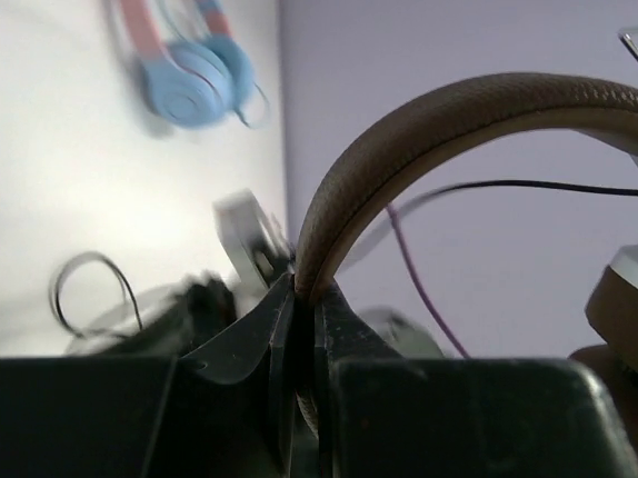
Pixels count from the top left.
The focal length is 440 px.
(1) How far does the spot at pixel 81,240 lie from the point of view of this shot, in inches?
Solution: Roughly 14.1 inches.
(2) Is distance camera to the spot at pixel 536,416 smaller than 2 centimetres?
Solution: no
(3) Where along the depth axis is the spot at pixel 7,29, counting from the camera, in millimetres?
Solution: Close to 295 millimetres.
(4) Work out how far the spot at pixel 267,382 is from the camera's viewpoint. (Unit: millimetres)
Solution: Approximately 73 millimetres.
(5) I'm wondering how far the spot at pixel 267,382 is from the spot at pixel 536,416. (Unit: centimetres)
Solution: It comes to 5.0 centimetres.
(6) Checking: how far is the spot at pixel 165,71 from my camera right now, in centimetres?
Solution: Somewhere near 41.0 centimetres.
